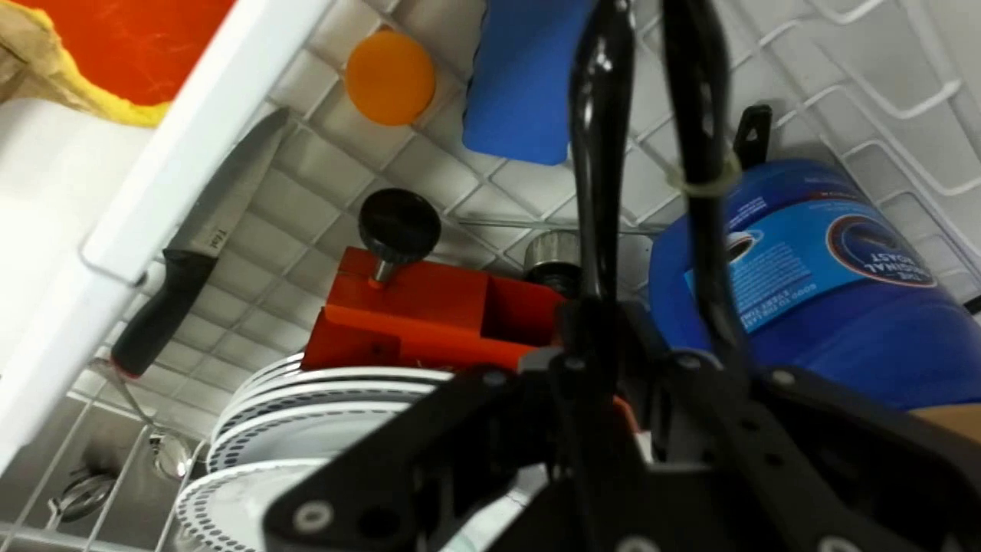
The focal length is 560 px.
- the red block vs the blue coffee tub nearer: the blue coffee tub
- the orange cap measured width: 4.0 cm
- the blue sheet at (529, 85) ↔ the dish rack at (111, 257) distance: 16.7 cm
